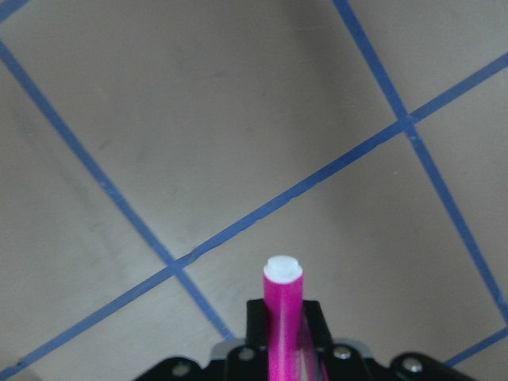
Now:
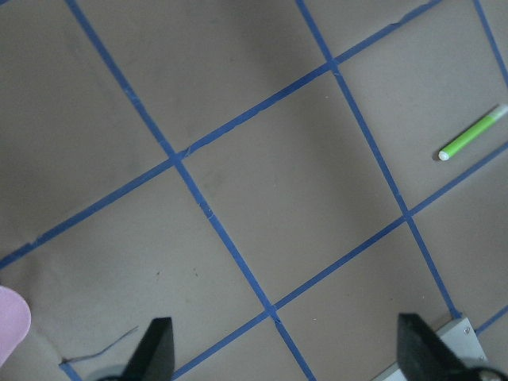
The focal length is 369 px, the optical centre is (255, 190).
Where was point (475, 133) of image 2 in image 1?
out of view
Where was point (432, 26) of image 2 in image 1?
out of view
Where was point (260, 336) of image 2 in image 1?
out of view
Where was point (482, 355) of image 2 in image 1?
out of view
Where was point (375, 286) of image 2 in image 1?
hidden
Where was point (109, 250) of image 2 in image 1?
out of view
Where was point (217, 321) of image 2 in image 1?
out of view
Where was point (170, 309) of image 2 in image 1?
out of view
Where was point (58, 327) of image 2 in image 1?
out of view
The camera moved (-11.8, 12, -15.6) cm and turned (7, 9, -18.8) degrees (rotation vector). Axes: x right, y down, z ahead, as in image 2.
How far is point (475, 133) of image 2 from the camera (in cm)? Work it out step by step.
Match in image 1: out of view, so can't triangulate
Depth ≈ 49.5 cm
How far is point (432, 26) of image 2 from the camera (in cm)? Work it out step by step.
Match in image 1: out of view, so can't triangulate
Depth ≈ 47.2 cm
